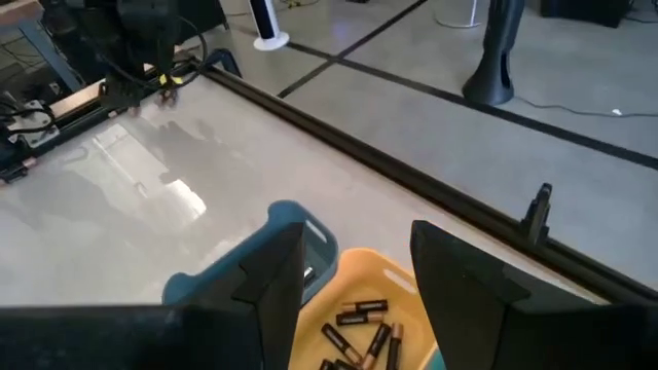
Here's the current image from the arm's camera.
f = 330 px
Q: I need the offset from my fingertips to the copper-topped battery near x=332, y=334 along my own left/right, up/down and forward/back axes. (Unit: inches)
A: left: 0.2in, down: 6.9in, forward: 5.3in
Q: I need the offset from my fingertips to the orange tray near x=368, y=279 along my own left/right, up/down and forward/back axes. (Unit: inches)
A: right: 1.1in, down: 5.5in, forward: 6.7in
Q: Should the hand be moved left or right to match up with the blue tray near x=286, y=212?
A: left
Q: Is the blue tray near x=286, y=212 beyond where the jaws end up after a 5in advance along their pointing direction? Write 1 for yes and 0 for no.
A: 1
